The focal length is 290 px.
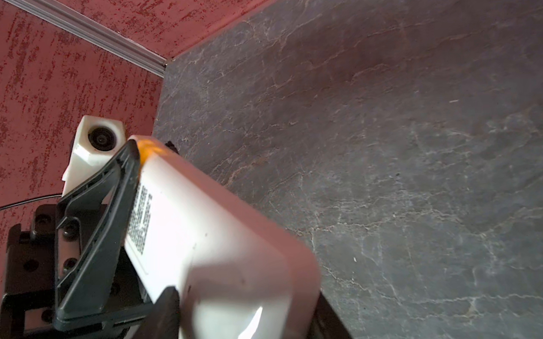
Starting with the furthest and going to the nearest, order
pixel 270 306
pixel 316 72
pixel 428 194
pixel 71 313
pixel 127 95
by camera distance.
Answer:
1. pixel 127 95
2. pixel 316 72
3. pixel 428 194
4. pixel 71 313
5. pixel 270 306

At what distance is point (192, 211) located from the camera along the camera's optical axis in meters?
0.099

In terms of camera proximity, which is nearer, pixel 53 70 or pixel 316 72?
pixel 316 72

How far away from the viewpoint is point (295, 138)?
376mm

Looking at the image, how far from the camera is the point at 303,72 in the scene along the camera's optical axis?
389 millimetres

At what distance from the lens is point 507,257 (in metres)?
0.234

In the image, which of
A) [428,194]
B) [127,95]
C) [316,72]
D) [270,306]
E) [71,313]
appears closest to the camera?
[270,306]

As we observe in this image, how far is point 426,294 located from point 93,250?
0.249 m

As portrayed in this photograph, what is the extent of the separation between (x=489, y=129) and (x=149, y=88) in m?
0.698

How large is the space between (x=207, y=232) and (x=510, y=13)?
306 mm

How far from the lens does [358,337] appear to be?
28.7 centimetres

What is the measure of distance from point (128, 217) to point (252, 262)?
0.278 feet

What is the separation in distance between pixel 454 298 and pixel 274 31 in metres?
0.378

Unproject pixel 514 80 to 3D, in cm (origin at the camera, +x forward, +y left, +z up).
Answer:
(24.6, -18.9, 6.7)

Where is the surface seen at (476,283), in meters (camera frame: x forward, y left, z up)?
(0.242, -0.148, -0.076)

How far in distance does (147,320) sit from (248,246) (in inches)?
1.26

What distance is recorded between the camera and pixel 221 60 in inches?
20.66

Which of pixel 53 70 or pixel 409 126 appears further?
pixel 53 70

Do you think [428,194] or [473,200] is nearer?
[473,200]

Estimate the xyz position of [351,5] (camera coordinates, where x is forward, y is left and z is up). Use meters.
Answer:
(0.357, -0.099, 0.193)

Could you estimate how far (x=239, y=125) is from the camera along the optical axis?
0.452 meters

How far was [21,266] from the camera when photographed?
14.6 centimetres

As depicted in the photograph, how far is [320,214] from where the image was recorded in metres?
0.334
